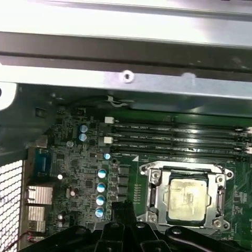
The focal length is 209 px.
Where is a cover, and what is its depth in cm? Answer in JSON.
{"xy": [214, 193], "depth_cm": 21.9}
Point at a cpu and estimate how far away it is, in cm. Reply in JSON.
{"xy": [186, 198], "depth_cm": 21.7}
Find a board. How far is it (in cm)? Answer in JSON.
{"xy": [74, 173], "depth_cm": 22.5}
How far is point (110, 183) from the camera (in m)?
0.225
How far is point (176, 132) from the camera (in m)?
0.224
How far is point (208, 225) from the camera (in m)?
0.219
